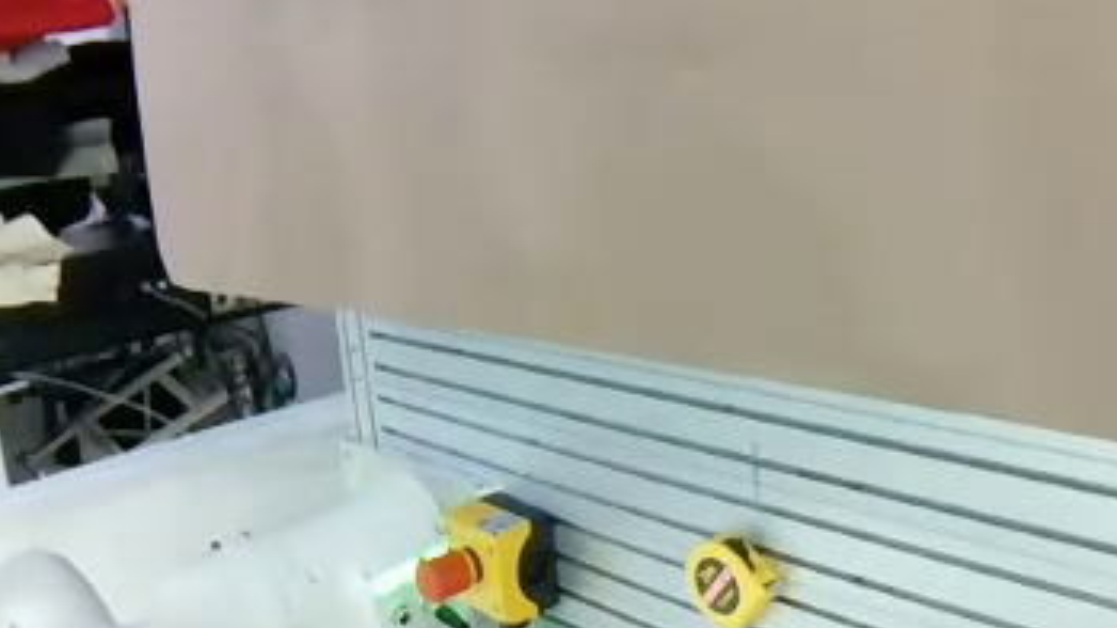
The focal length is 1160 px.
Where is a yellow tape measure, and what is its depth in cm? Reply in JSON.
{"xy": [731, 581], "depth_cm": 73.8}
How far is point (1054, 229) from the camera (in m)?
0.391
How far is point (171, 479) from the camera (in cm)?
192.6
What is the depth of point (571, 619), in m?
0.916
